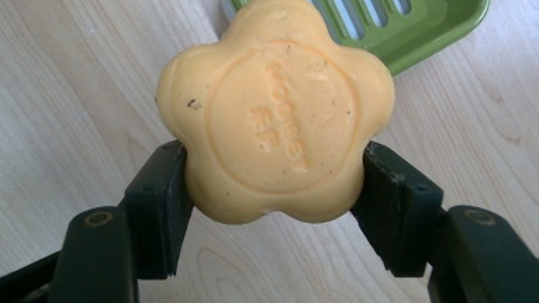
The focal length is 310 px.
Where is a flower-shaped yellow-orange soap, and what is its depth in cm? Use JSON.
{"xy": [276, 97], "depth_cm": 6.3}
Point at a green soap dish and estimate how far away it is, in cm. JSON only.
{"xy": [398, 20], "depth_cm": 17.7}
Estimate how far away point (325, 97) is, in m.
0.063
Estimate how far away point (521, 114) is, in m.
0.211
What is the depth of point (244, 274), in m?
0.187
